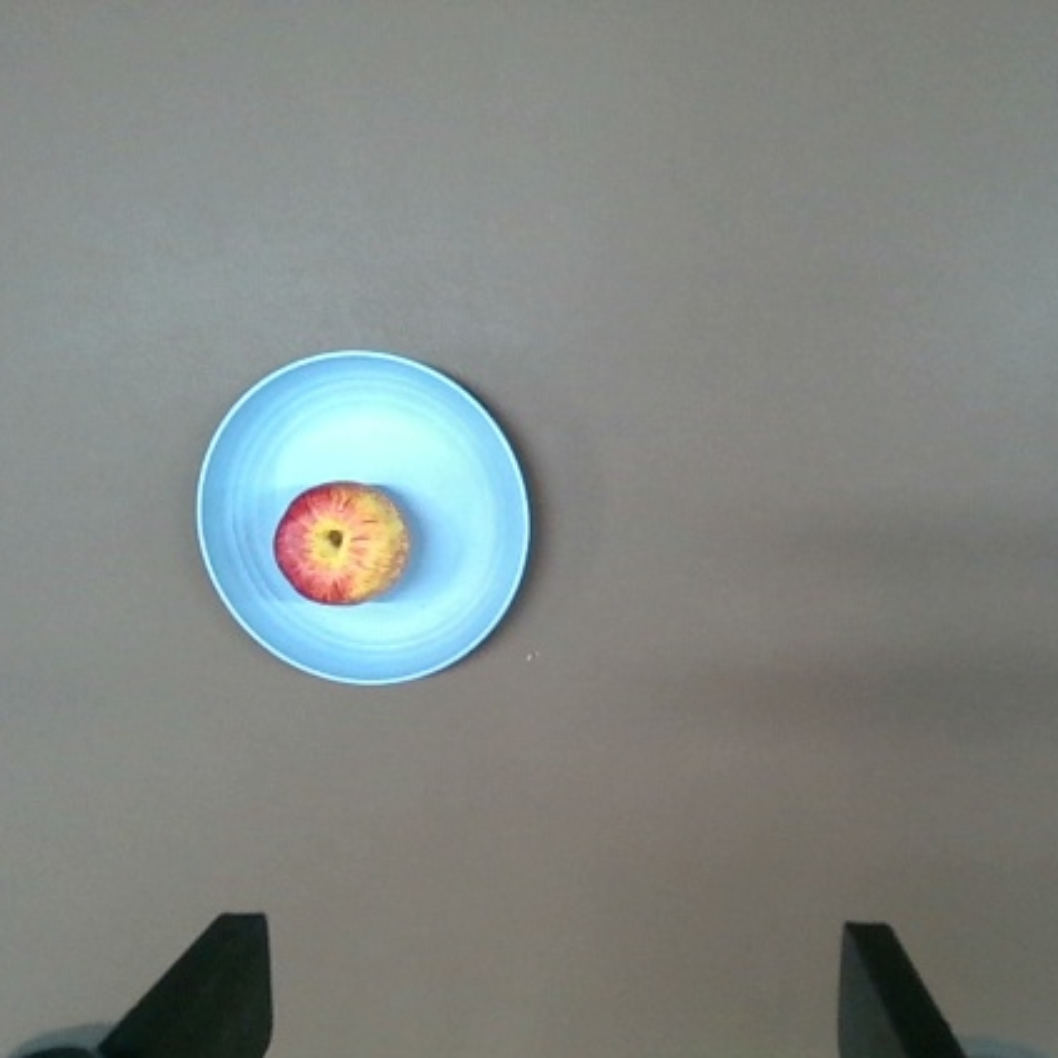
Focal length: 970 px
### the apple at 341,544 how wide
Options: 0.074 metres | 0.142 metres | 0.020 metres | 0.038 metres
0.074 metres

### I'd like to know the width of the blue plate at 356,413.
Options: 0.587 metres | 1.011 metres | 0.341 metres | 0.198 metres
0.198 metres

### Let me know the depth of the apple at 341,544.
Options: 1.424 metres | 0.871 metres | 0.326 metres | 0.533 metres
0.533 metres

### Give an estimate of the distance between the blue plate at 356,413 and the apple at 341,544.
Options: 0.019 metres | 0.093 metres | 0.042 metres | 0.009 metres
0.093 metres

